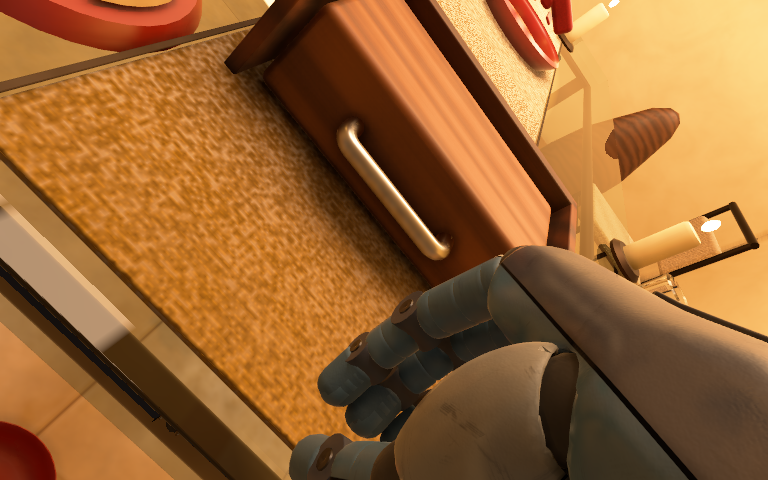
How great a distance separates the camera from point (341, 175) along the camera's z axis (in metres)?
0.41

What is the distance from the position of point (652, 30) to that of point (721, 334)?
148.06 inches

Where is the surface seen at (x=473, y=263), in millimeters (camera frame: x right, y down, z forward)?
(76, 20, 410)

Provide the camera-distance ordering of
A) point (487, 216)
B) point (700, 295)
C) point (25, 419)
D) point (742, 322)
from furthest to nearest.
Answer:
point (700, 295) → point (742, 322) → point (25, 419) → point (487, 216)

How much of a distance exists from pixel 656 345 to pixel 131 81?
0.32 m

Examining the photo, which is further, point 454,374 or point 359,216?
point 359,216

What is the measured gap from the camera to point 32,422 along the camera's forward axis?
0.82 metres

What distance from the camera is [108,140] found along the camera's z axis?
0.27 metres

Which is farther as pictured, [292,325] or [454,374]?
[292,325]

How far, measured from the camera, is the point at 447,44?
18.90 inches

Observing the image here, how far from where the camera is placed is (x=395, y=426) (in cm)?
15.7

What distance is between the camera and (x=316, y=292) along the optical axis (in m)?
0.34

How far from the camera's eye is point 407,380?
0.15 meters

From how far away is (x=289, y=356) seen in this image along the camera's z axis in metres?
0.30

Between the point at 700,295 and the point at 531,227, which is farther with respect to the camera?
the point at 700,295

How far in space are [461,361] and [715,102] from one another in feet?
12.72

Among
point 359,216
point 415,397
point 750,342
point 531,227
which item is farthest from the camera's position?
point 531,227

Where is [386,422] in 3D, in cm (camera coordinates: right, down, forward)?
(0.1, 5.9, 15.5)

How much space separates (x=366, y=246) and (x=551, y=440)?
33.0cm

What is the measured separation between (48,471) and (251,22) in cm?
79.5

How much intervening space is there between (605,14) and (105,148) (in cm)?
188.5

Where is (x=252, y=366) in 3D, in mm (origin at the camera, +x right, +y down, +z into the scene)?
(-75, 72, 275)

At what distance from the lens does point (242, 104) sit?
365 mm
